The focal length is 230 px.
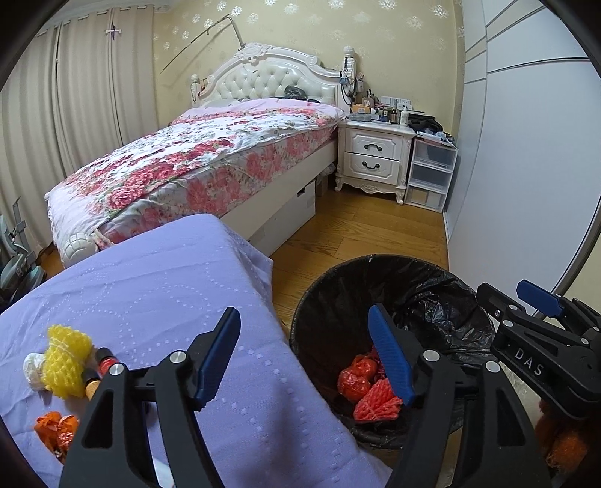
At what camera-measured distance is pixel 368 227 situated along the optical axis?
1385 mm

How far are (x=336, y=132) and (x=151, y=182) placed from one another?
1348mm

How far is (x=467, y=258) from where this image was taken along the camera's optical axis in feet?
2.689

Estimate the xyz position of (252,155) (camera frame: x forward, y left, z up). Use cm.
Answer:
(77.8, 19.0, 35.6)

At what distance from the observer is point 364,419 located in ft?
0.753

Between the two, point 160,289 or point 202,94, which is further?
point 202,94

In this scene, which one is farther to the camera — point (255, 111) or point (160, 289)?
point (255, 111)

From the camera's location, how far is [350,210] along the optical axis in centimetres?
153.9

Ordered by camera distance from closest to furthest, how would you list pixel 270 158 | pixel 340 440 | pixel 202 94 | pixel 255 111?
pixel 340 440 < pixel 270 158 < pixel 255 111 < pixel 202 94

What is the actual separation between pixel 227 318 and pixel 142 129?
3230 mm

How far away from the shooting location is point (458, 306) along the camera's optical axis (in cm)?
28.7

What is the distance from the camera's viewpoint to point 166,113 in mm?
2307

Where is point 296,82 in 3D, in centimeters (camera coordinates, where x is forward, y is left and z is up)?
(162.0, 6.8, 148.6)

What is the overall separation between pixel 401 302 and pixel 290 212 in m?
0.953

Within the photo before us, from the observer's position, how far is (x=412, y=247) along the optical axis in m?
1.236

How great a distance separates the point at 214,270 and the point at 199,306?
0.047 metres

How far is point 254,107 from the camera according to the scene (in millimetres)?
1502

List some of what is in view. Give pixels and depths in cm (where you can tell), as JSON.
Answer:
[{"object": "floral cover", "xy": [210, 158], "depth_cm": 63.6}, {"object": "red mesh net", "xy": [378, 405]}, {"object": "white nightstand", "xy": [374, 158], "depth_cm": 147.2}, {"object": "red plastic bag", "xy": [355, 377], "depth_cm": 27.8}, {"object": "orange wrapper", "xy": [56, 432]}, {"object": "purple-covered table", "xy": [150, 285], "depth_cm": 20.6}]
